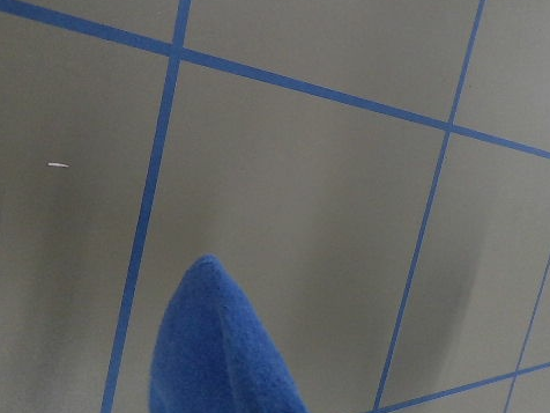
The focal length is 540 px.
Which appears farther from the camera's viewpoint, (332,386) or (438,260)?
(438,260)

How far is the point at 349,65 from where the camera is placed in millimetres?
557

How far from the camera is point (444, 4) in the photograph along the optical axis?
62.5cm

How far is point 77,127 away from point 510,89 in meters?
0.607

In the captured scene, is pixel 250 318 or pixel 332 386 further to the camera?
pixel 332 386

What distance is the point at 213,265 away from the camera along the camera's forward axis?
0.780ft

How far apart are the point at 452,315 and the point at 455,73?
36.4 cm

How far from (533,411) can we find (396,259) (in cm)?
66.0

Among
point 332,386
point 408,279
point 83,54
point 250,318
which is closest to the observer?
point 250,318

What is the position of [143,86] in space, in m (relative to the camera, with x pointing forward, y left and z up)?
(0.427, 0.105, 0.096)

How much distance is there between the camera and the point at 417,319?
0.762 meters

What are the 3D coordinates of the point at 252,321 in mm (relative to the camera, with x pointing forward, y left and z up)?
(208, 9, -44)

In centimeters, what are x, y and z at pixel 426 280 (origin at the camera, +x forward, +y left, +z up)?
(75.1, -21.1, -10.3)

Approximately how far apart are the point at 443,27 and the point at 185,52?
346 millimetres

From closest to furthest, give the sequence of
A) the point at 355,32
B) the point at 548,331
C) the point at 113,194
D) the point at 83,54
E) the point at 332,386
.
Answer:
1. the point at 83,54
2. the point at 113,194
3. the point at 355,32
4. the point at 332,386
5. the point at 548,331

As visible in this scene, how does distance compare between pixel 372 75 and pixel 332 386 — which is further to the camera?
pixel 332 386

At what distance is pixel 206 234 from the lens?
502mm

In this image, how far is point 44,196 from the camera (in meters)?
0.403

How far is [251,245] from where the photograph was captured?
0.539 m

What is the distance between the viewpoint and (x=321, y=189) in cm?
57.9

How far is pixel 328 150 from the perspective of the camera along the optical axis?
22.49 inches

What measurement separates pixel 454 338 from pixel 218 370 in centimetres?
71.5

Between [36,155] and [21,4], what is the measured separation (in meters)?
0.105
